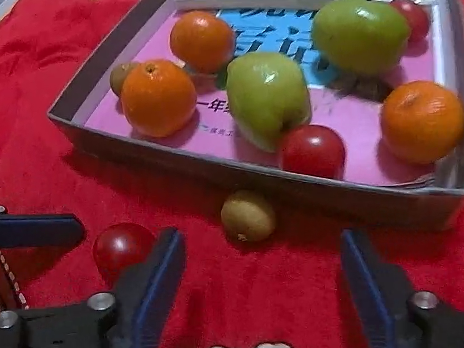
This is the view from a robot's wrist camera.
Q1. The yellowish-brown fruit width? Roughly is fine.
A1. About 1 in.

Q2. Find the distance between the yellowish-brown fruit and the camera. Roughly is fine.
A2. About 5 in.

